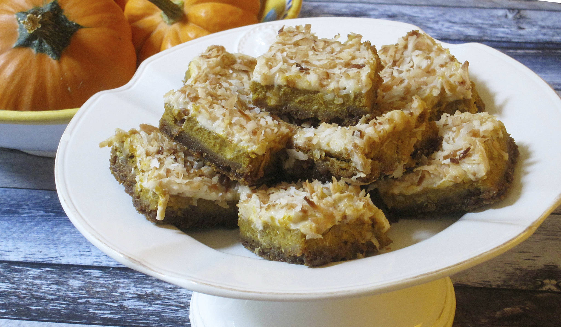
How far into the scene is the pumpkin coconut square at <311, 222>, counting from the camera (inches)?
It's 11.3 inches away.

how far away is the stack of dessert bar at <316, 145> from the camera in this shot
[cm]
Roughly 30.9 centimetres.

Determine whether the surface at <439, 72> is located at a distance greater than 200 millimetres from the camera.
Yep.

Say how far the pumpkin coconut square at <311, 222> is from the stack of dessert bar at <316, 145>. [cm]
3.8 centimetres or so.

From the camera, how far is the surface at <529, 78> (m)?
Roughly 0.368 metres from the viewpoint.

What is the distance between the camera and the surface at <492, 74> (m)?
0.385 metres from the camera.

